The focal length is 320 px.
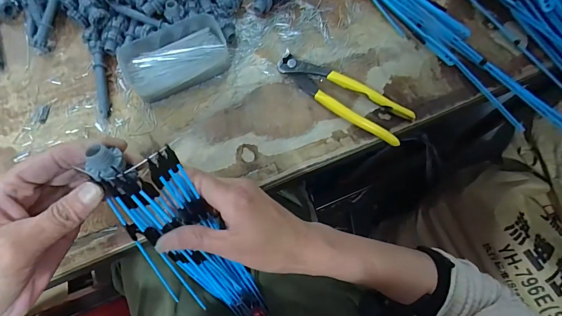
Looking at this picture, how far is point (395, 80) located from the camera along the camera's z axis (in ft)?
1.293

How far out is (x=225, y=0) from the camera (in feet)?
1.343

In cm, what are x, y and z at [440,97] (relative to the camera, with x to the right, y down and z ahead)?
(19.0, -7.2, 38.6)

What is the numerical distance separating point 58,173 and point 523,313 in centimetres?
42.3

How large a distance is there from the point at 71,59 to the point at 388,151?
96.8 centimetres

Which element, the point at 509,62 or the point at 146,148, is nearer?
the point at 146,148

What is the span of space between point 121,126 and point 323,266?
27.2 centimetres

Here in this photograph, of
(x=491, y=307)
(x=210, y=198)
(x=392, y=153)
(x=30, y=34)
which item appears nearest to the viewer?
(x=210, y=198)

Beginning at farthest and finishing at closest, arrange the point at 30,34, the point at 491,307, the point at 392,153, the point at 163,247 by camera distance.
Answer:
1. the point at 392,153
2. the point at 30,34
3. the point at 491,307
4. the point at 163,247

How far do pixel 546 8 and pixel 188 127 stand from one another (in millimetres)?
460

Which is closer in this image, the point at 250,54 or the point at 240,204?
the point at 240,204

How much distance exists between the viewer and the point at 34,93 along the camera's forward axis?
1.268 feet

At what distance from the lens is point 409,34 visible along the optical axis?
16.29 inches

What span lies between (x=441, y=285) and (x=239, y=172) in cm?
23.7

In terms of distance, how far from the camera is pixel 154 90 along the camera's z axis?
14.67 inches

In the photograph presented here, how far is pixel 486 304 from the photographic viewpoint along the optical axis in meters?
0.329

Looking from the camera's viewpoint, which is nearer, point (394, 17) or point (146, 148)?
point (146, 148)

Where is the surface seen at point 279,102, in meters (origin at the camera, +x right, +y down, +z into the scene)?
(-0.002, -0.067, 0.386)

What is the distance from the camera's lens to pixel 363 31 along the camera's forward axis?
0.418 meters

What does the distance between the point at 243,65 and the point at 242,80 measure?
0.066 ft

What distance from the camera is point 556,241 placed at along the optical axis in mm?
684

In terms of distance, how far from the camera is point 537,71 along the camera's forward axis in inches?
16.07

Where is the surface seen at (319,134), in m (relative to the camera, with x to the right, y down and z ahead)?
(0.044, -0.027, 0.371)
